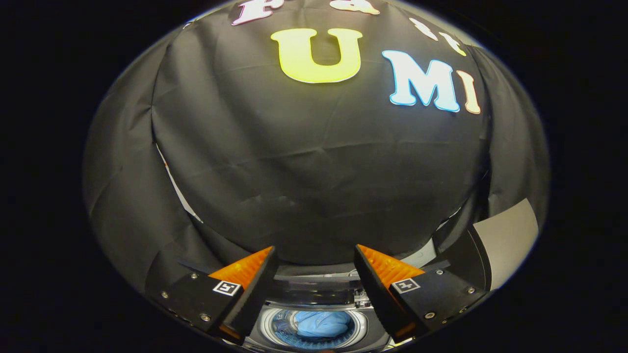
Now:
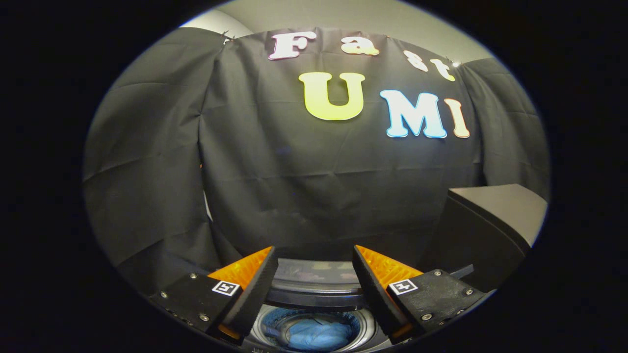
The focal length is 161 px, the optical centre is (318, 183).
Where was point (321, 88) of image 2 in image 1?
[302, 46]
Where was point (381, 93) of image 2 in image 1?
[384, 53]
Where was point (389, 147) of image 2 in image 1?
[393, 117]
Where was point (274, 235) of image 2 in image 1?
[262, 221]
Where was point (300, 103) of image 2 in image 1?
[273, 66]
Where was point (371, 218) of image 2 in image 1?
[366, 197]
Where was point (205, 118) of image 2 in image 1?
[157, 109]
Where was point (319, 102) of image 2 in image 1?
[299, 62]
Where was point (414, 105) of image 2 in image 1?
[424, 71]
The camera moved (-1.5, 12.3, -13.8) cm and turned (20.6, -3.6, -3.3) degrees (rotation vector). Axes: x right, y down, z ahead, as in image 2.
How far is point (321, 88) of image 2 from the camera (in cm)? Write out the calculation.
In image 1: (302, 46)
Lens distortion: too large to triangulate
Depth by eye: about 64.2 cm
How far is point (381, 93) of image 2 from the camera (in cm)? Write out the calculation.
In image 1: (384, 53)
Lens distortion: too large to triangulate
Depth by eye: about 64.5 cm
